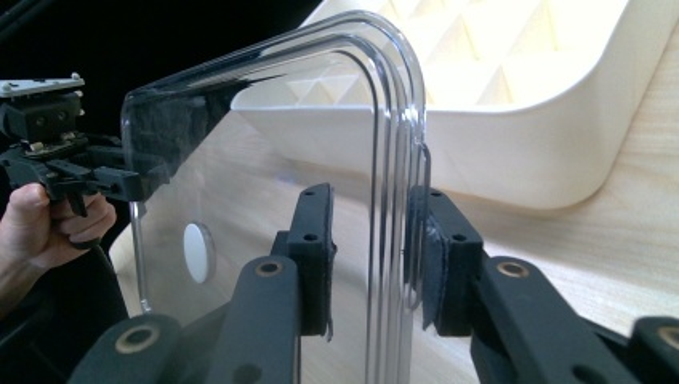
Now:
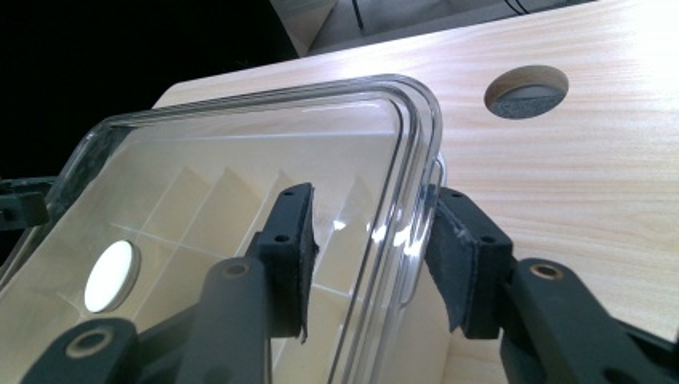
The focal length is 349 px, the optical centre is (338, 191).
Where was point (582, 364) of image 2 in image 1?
on the gripper
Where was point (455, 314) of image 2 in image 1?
on the gripper
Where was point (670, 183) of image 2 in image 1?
out of view
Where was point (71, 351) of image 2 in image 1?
on the gripper
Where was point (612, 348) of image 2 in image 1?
on the gripper
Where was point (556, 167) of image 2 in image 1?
out of view
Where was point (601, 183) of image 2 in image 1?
out of view
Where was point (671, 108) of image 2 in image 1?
out of view
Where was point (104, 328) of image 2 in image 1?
on the gripper
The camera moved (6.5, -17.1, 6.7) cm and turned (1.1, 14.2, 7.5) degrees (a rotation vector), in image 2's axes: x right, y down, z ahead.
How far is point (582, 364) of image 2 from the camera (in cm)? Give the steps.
In image 1: it moves with the camera, so can't triangulate
Depth by eye ≈ 4.8 cm
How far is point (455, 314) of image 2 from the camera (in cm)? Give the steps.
In image 1: it moves with the camera, so can't triangulate
Depth by eye ≈ 8.2 cm
